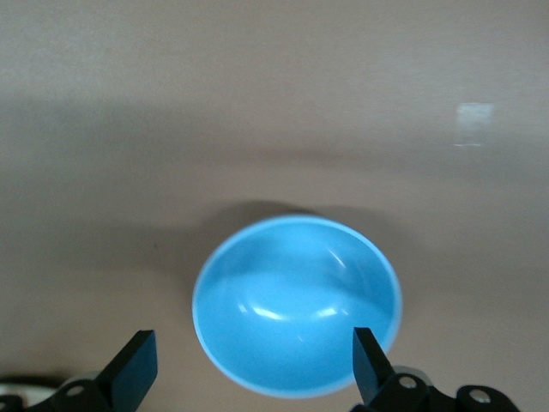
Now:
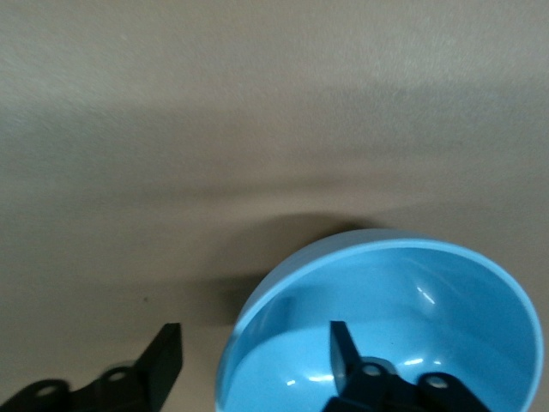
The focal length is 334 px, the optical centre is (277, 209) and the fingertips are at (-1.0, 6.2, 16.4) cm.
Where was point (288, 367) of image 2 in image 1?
[243, 299]
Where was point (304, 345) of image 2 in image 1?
[256, 285]
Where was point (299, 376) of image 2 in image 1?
[250, 307]
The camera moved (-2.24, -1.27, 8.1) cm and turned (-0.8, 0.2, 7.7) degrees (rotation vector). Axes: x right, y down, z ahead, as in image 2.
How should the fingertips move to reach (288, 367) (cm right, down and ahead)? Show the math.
Match in image 1: (243, 299)
Lens distortion: small
Corrected for the turn = (243, 299) rotated by (0.8, -0.2, -7.7) degrees = (254, 298)
Disparity in y = 298 - 367 = -69 px
Pixels from centre = 298 - 209 = 89 px
Depth = (focal length * move down - pixels from centre * move ahead) / disparity = (334 * (-1.27) - 89 * 8.1) / (-69) = (-424.18 - 720.9) / (-69) = -1145.08 / (-69) = 16.6 cm
Right of the camera = (x - centre x) * depth / focal length = (288 - 277) * 16.6 / 334 = 0.5 cm
Down from the camera = (y - centre y) * depth / focal length = (367 - 209) * 16.6 / 334 = 7.9 cm
Offset = (right, down, depth) - fingertips = (0.5, 7.9, 16.6) - (-1.0, 6.2, 16.4) = (1.5, 1.7, 0.2) cm
Between the fingers? maybe
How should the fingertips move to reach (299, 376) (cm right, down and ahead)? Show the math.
Match in image 1: (250, 307)
Lens distortion: small
Corrected for the turn = (250, 307) rotated by (0.8, -0.2, -7.7) degrees = (262, 305)
Disparity in y = 305 - 376 = -71 px
Pixels from centre = 305 - 209 = 96 px
Depth = (focal length * move down - pixels from centre * move ahead) / disparity = (334 * (-1.27) - 96 * 8.1) / (-71) = (-424.18 - 777.6) / (-71) = -1201.78 / (-71) = 16.9 cm
Right of the camera = (x - centre x) * depth / focal length = (299 - 277) * 16.9 / 334 = 1.1 cm
Down from the camera = (y - centre y) * depth / focal length = (376 - 209) * 16.9 / 334 = 8.4 cm
Offset = (right, down, depth) - fingertips = (1.1, 8.4, 16.9) - (-1.0, 6.2, 16.4) = (2.1, 2.2, 0.5) cm
Between the fingers? no
